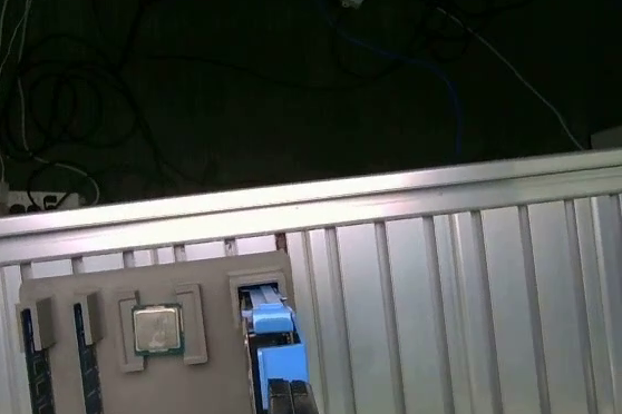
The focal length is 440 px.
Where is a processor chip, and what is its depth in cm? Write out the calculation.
Location: (157, 323)
Edge pixels: (156, 305), (158, 353)
Apparent span = √((158 − 156)² + (353 − 305)²) = 48 px
Physical span ≈ 3.6 cm
Distance = focal length × physical span / apparent span = 440 × 3.6 / 48 = 33.0 cm
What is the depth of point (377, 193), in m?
0.35
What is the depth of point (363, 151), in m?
1.18
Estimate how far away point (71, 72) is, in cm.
116.0
